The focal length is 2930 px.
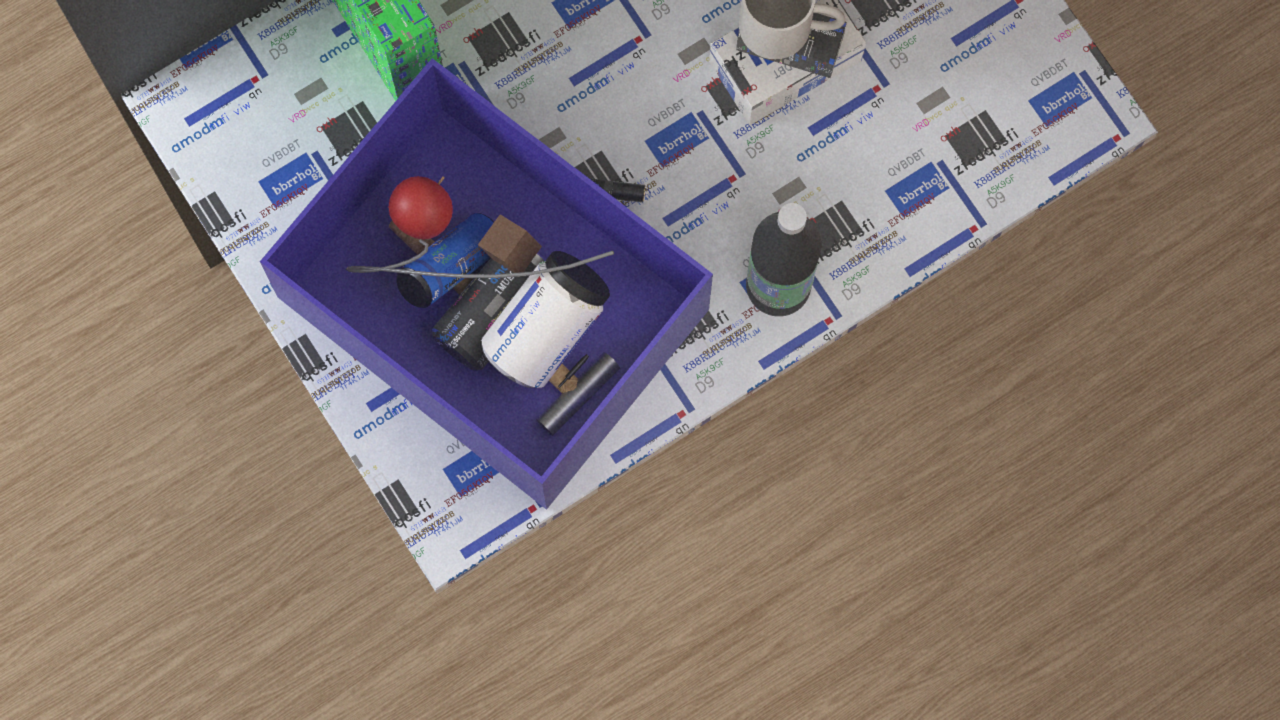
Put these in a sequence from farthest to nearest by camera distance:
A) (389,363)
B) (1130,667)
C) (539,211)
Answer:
(1130,667)
(539,211)
(389,363)

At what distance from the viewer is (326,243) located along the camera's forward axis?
11.146 ft

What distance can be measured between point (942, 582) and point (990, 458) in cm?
19.3

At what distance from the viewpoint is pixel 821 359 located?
4.219 meters

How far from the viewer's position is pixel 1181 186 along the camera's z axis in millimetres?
4276

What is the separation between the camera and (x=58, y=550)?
4.156 m

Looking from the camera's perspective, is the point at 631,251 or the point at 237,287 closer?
the point at 631,251

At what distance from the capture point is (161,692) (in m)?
4.113

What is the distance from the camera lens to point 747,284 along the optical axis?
337.2 cm

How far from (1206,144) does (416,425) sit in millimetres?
1479

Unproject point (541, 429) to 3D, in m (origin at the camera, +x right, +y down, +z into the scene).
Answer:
(-0.113, 0.080, 3.361)

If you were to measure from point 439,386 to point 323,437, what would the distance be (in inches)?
33.63

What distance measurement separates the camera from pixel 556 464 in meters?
3.182

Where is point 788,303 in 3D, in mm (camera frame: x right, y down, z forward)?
(169, -64, 3333)

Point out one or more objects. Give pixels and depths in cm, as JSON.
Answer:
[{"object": "mug", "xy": [782, 25], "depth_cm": 333.6}, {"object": "battery", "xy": [622, 190], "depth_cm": 340.4}]

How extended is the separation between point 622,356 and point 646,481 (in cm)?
82.0

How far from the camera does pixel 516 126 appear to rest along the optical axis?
3.264m

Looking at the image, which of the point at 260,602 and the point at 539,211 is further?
the point at 260,602
